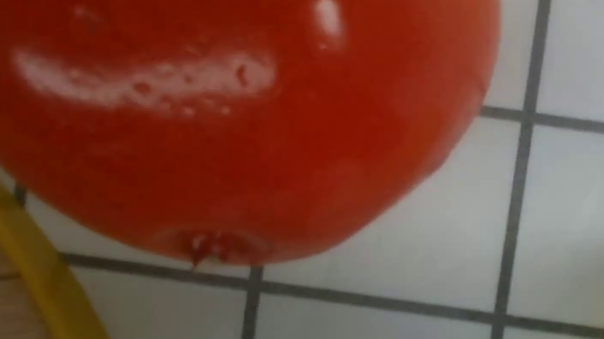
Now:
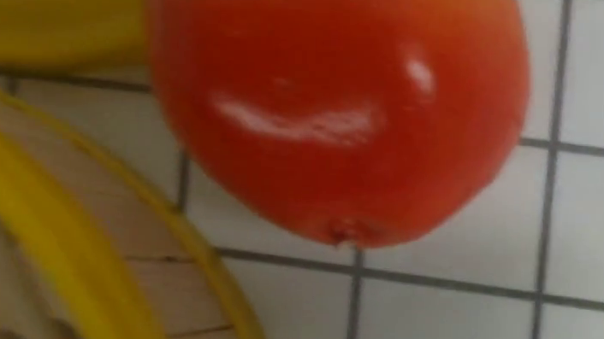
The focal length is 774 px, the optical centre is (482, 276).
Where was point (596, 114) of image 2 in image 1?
[588, 76]
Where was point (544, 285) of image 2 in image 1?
[508, 304]
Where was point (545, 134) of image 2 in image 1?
[518, 102]
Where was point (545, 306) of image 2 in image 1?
[508, 331]
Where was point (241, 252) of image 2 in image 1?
[89, 255]
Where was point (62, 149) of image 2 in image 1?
out of view
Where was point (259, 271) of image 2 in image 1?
[115, 283]
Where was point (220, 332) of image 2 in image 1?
out of view
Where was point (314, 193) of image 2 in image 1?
[141, 191]
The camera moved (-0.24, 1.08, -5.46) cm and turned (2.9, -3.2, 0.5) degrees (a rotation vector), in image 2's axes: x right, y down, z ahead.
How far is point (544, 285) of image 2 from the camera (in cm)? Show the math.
Match in image 1: (508, 304)
Lens distortion: small
Corrected for the turn = (508, 304) rotated by (-2.9, 3.2, -0.5) degrees = (552, 343)
Shift in y = 343 - 285 = 58 px
Pixels from centre = 343 - 276 = 67 px
Depth = (focal length * move down - pixels from centre * move ahead) / shift = (774 * 1.08 - 67 * (-5.46)) / 58 = (835.92 - (-365.82)) / 58 = 1201.74 / 58 = 20.7 cm
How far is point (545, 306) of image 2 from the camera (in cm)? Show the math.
Match in image 1: (508, 331)
Lens distortion: small
Corrected for the turn = (508, 331) rotated by (-2.9, 3.2, -0.5) degrees = (552, 370)
Shift in y = 370 - 306 = 64 px
Pixels from centre = 370 - 276 = 94 px
Depth = (focal length * move down - pixels from centre * move ahead) / shift = (774 * 1.08 - 94 * (-5.46)) / 64 = (835.92 - (-513.24)) / 64 = 1349.16 / 64 = 21.1 cm
